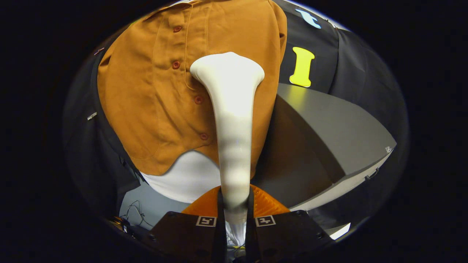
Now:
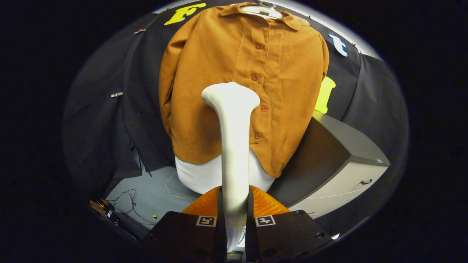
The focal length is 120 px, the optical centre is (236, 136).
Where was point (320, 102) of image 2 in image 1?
[299, 74]
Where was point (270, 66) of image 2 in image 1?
[192, 44]
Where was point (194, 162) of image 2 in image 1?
[156, 174]
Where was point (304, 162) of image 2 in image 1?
[275, 164]
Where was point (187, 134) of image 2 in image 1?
[136, 149]
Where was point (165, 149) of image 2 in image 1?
hidden
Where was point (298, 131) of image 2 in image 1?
[257, 121]
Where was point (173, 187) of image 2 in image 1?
hidden
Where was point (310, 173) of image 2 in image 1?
[282, 182]
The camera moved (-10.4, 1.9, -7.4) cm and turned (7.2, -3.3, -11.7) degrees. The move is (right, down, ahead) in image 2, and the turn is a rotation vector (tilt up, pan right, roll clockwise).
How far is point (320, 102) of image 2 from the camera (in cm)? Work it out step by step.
In image 1: (299, 74)
Lens distortion: too large to triangulate
Depth ≈ 64.1 cm
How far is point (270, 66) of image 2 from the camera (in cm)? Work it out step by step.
In image 1: (192, 44)
Lens distortion: too large to triangulate
Depth ≈ 21.8 cm
